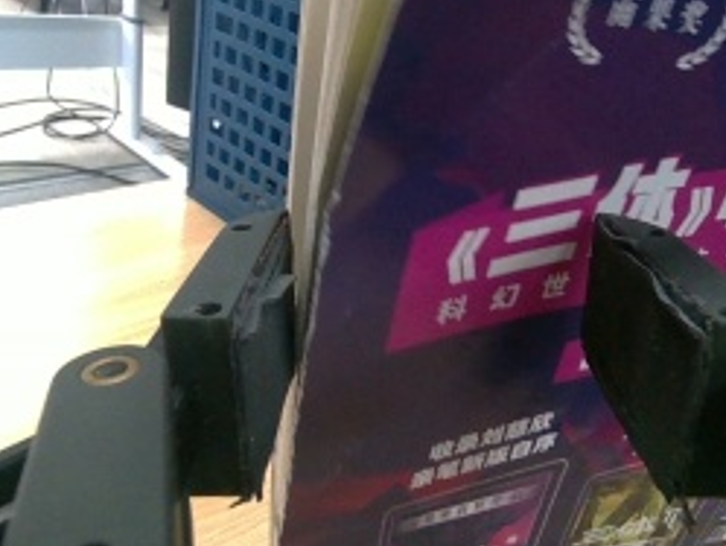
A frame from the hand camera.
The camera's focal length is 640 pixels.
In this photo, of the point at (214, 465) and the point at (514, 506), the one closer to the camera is the point at (214, 465).
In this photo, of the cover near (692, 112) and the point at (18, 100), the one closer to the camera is the cover near (692, 112).
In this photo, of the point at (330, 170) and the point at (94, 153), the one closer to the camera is the point at (330, 170).
